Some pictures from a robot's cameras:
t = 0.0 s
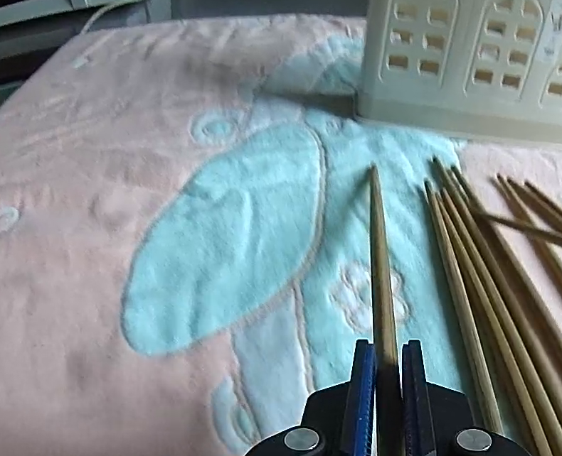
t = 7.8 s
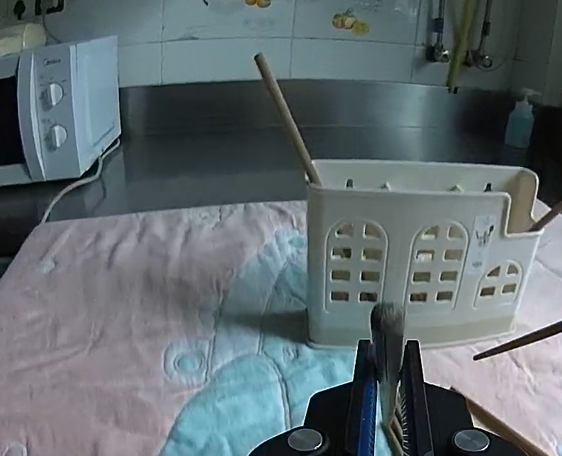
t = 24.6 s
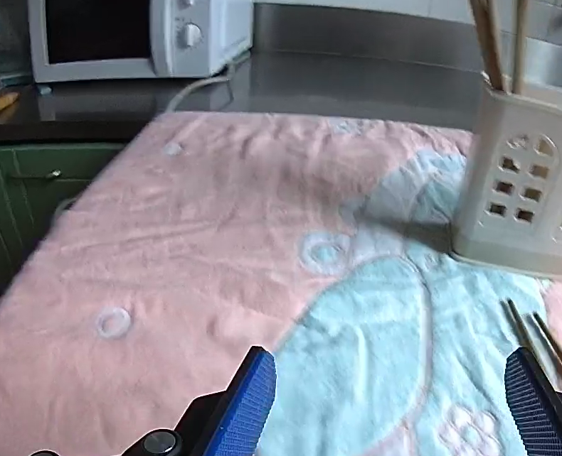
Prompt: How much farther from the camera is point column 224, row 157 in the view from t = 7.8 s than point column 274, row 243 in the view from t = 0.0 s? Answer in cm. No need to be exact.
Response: 64

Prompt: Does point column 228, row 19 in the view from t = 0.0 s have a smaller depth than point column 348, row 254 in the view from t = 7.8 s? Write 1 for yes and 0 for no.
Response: 0

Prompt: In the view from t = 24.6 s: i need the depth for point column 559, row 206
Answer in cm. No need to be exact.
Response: 28

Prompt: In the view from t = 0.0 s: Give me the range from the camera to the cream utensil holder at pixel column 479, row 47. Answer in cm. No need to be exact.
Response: 26

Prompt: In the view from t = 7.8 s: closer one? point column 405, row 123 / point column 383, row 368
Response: point column 383, row 368

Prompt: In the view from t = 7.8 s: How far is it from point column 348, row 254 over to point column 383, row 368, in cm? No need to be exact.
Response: 21

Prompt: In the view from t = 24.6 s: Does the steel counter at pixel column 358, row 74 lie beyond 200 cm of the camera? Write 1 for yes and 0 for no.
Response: 0

